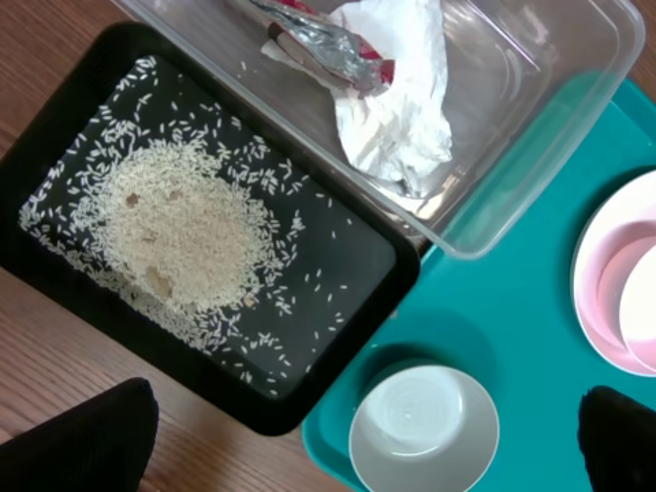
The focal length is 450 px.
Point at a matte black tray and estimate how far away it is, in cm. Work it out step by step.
Location: (343, 253)
Endpoints: (37, 117), (347, 362)
Apparent span = sqrt((347 - 37)^2 + (362 - 117)^2) = 395 px
Physical span ≈ 29.5 cm
Depth = focal length * physical span / apparent span = 450 * 29.5 / 395 = 33.6 cm
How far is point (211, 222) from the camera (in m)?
0.342
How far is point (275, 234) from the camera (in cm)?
35.2
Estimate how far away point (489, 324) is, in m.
0.389
